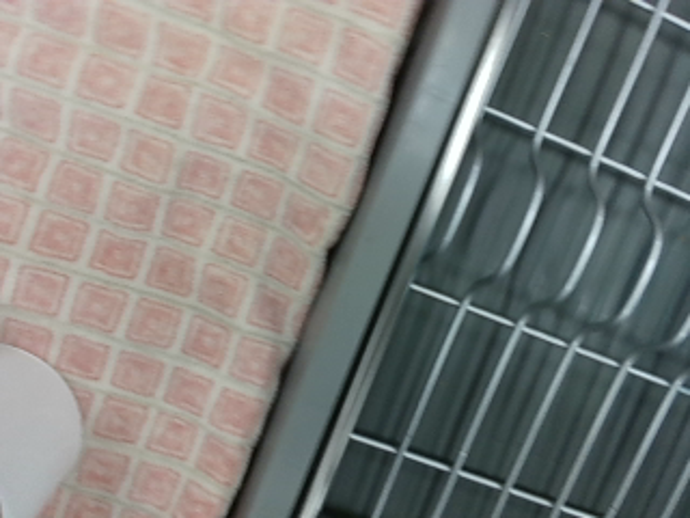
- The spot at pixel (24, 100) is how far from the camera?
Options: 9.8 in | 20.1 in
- 9.8 in
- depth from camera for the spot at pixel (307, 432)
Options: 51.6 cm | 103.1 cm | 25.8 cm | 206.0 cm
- 25.8 cm
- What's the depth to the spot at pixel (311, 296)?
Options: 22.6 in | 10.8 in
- 10.8 in
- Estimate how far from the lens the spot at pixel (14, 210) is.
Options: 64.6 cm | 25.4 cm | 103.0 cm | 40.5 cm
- 25.4 cm
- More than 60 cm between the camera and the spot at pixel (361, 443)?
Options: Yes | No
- No
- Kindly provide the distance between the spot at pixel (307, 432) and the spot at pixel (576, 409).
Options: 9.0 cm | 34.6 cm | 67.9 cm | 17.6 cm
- 17.6 cm
